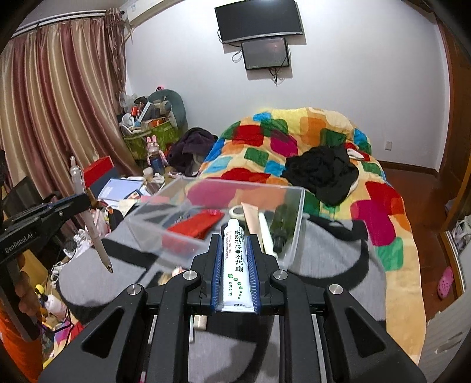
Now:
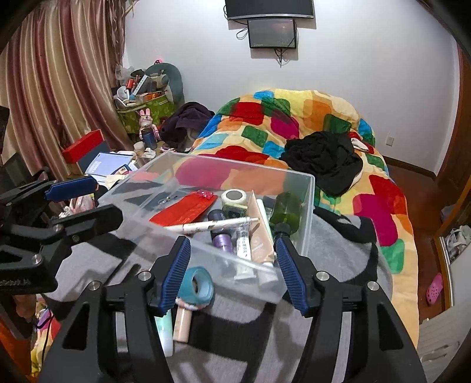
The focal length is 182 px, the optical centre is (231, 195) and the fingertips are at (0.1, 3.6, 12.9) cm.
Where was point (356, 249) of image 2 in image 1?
[348, 247]
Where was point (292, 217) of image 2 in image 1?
[288, 224]
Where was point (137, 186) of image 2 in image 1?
[155, 208]
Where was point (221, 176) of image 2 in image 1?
[227, 196]
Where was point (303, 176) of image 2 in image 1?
[297, 189]
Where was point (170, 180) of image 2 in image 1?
[183, 201]
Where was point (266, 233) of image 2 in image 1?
[267, 238]
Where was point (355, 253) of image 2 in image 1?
[347, 250]
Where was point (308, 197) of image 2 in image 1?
[299, 206]
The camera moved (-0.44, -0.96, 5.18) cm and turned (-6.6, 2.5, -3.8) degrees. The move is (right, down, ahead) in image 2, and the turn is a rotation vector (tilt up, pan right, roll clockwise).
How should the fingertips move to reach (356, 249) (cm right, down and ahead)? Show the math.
Match in image 1: (348, 247)
Lens distortion: too large to triangulate
Depth by eye ≈ 20.0 cm
Right of the camera ≈ 17.2 cm
Down from the camera ≈ 7.4 cm
Offset = (right, down, depth) - fingertips = (17.2, 7.4, 20.0) - (0.1, 3.6, 12.9) = (17.1, 3.8, 7.1) cm
Between the fingers? no
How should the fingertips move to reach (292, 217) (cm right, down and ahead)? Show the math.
Match in image 1: (288, 224)
Lens distortion: small
Corrected for the turn = (288, 224) rotated by (6.6, -2.5, 3.8) degrees = (277, 206)
Parallax in x = 277 - 292 = -15 px
Pixels from centre = 277 - 231 = 46 px
Depth = (focal length * move right - pixels from centre * move ahead) / parallax = (182 * (-0.44) - 46 * 5.18) / (-15) = (-80.08 - 238.28) / (-15) = -318.36 / (-15) = 21.2 cm
Right of the camera ≈ 7.3 cm
Down from the camera ≈ 2.6 cm
Offset = (right, down, depth) - fingertips = (7.3, 2.6, 21.2) - (0.1, 3.6, 12.9) = (7.2, -1.0, 8.3) cm
Between the fingers? no
